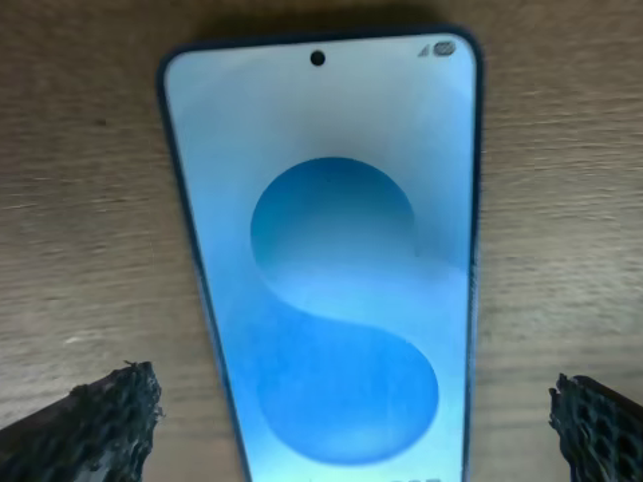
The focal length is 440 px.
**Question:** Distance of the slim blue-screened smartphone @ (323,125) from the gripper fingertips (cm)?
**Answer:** About 6.2 centimeters.

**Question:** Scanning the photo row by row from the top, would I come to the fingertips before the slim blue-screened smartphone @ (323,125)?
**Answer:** No.

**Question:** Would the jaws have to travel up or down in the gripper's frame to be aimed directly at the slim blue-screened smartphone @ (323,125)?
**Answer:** Up.

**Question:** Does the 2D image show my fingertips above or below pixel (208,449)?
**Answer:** Above.

